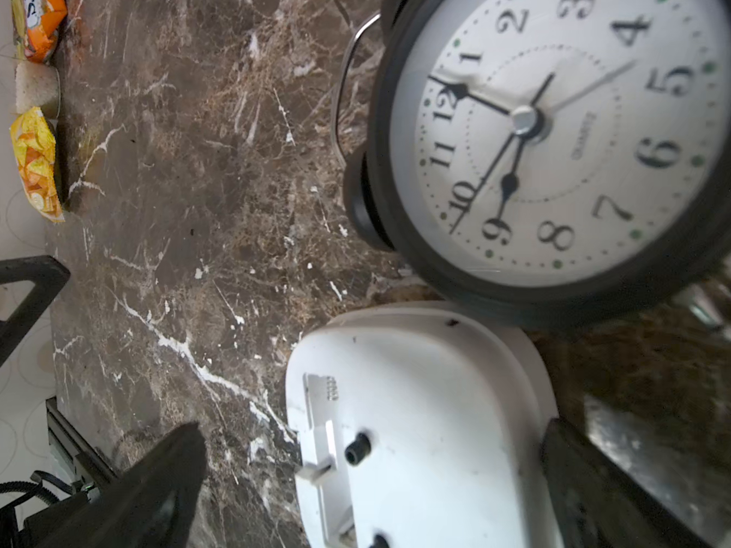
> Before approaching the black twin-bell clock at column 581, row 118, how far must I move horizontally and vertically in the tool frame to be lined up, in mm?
Right: 43 mm, up: 73 mm
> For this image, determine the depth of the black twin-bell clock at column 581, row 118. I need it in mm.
76 mm
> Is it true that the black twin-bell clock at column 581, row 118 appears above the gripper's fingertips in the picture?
Yes
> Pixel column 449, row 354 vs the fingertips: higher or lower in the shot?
Higher
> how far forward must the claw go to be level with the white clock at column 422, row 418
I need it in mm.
7 mm
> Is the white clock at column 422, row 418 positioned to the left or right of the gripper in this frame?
Right
